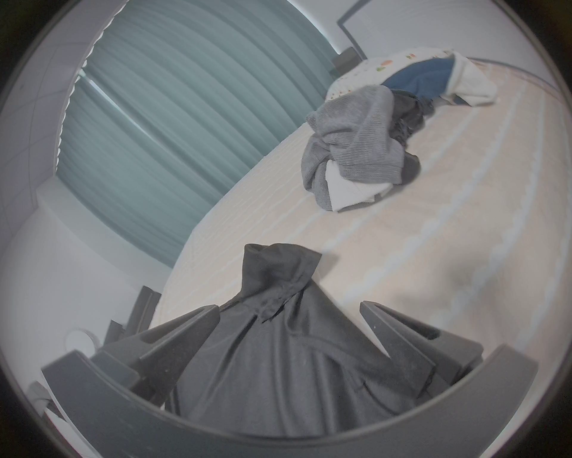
Let me know the depth of point (234,152).
~124.3cm
How far off is point (324,326) from whoever took this picture?
~15.2cm
I'd like to know which is nearer the camera: point (301,259) or point (180,265).
Point (301,259)
